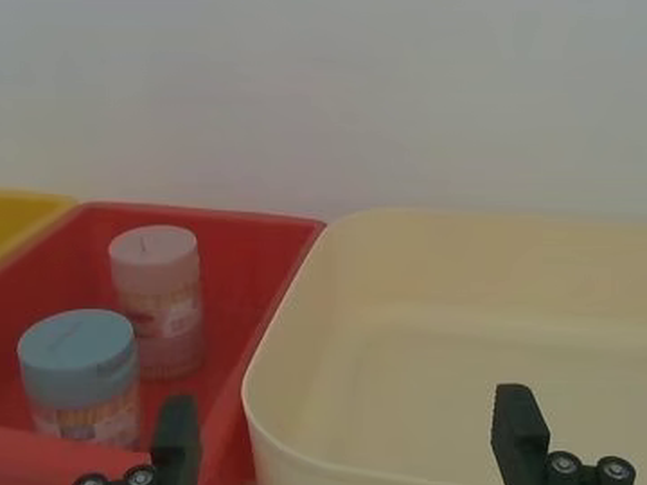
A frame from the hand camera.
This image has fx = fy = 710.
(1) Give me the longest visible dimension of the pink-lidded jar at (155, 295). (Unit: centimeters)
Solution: 8.9
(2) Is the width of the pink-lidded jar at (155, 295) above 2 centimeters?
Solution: Yes
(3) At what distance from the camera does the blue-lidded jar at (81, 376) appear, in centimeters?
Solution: 29.7
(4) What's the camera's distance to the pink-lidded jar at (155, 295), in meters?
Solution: 0.386
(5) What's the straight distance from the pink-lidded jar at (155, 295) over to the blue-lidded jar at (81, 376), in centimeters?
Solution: 9.5
